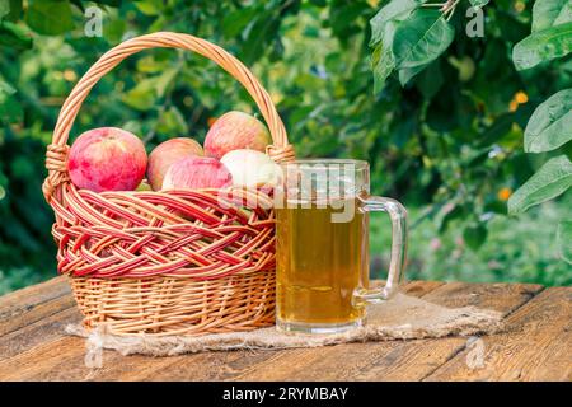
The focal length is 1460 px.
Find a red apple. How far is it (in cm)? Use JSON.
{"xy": [107, 160], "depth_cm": 135.7}
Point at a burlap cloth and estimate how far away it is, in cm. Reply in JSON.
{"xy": [379, 328], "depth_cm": 134.6}
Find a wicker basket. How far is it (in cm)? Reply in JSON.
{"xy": [165, 230], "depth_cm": 130.6}
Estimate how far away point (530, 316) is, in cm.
144.0
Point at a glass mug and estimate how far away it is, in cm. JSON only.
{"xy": [329, 246], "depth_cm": 132.1}
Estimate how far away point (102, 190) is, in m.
1.367
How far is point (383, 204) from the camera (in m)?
1.326
